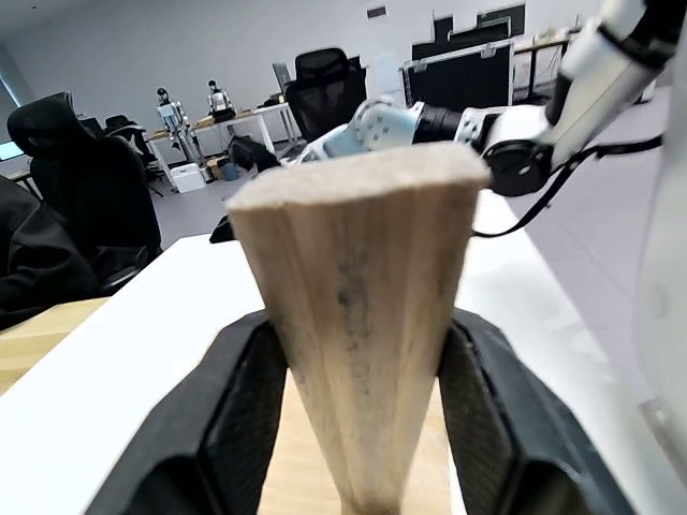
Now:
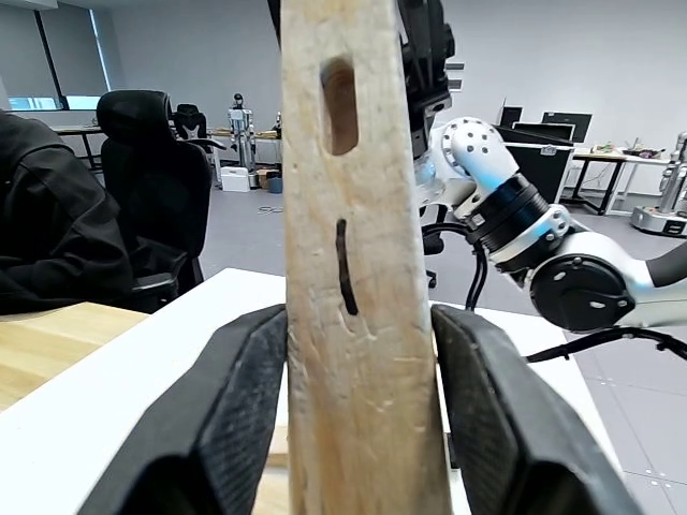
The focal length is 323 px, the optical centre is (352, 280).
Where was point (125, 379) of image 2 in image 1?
[99, 347]
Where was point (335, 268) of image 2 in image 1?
moved
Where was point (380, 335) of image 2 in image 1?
moved
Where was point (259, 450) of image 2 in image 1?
on the gripper
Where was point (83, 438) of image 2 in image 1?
[69, 399]
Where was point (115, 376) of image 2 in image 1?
[90, 348]
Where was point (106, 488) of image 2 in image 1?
on the gripper
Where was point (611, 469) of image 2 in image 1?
on the gripper
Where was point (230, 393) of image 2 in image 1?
on the gripper
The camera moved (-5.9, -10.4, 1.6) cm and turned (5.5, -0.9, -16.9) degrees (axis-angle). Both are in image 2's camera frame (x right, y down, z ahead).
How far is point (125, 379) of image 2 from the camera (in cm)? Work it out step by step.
In image 1: (99, 347)
Lens distortion: small
Corrected for the turn = (99, 347) rotated by (-5.5, 0.9, 16.9) degrees = (91, 302)
Parallax in y = 302 − 379 = -77 px
Pixels from centre = 302 − 280 = 22 px
Depth = (focal length × move down − pixels from centre × move ahead) ÷ parallax = (323 × (-10.4) − 22 × 1.6) ÷ (-77) = (-3359.2 − 35.2) ÷ (-77) = -3394.4 ÷ (-77) = 44.1 cm
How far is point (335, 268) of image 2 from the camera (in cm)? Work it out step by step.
In image 1: it moved, so can't triangulate
Depth ≈ 8.8 cm
